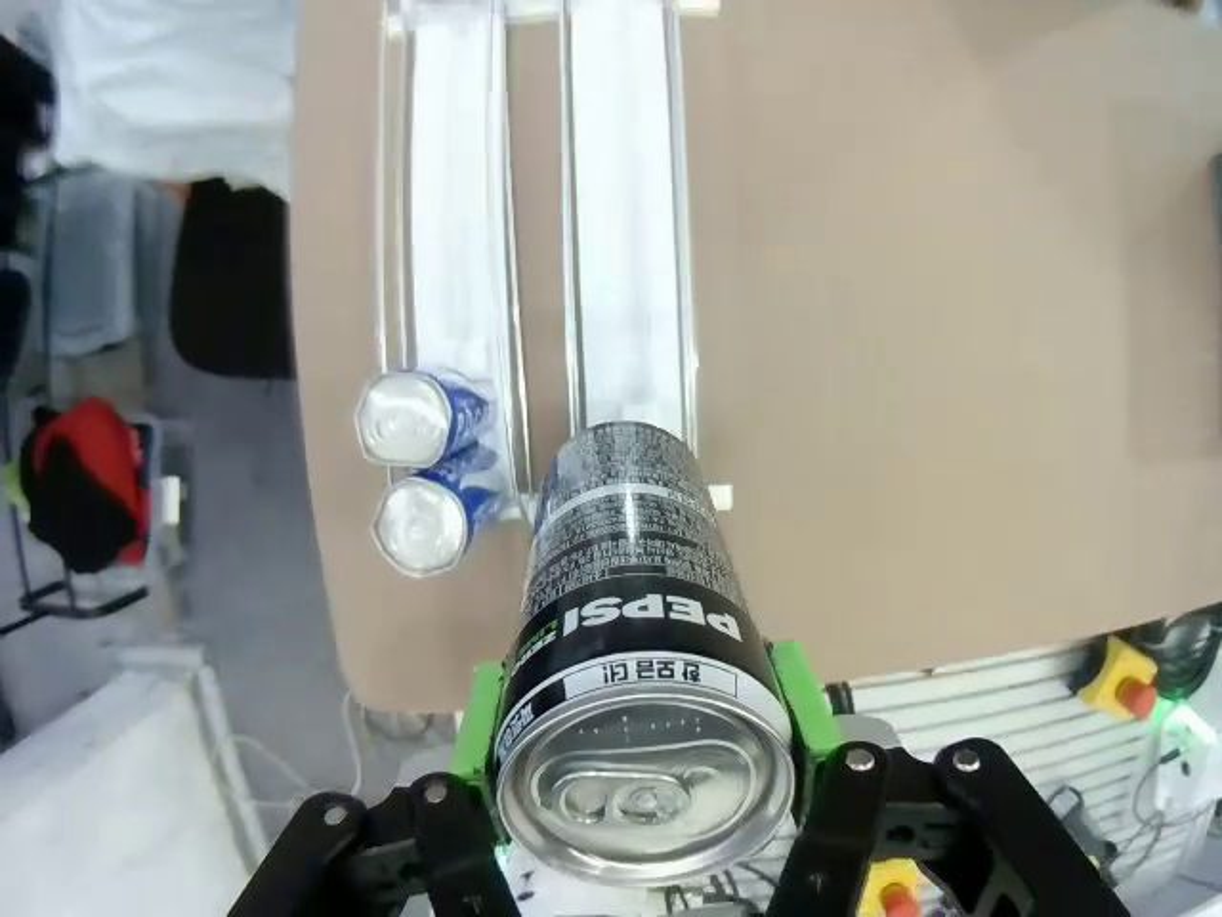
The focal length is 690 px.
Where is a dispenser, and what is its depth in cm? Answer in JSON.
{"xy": [623, 247], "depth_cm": 45.3}
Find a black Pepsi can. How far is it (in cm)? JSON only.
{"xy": [631, 575], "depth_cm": 13.4}
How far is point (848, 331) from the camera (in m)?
0.464
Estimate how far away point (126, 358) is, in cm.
137.5
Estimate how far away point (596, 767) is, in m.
0.107
